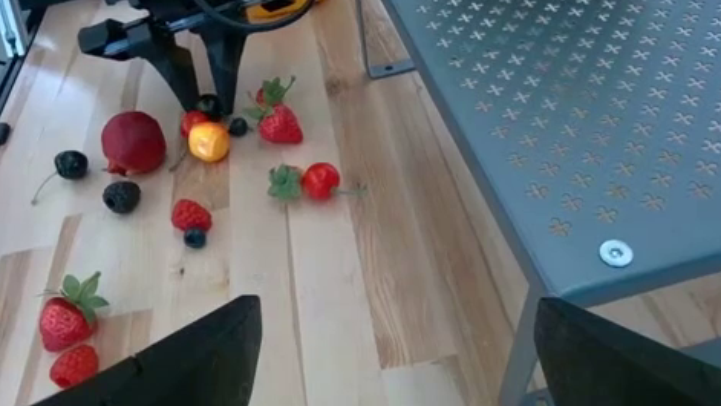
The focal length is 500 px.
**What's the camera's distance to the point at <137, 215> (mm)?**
about 373 millimetres

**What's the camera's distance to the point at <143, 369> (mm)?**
about 69 millimetres

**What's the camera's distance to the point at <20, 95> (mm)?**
about 499 millimetres

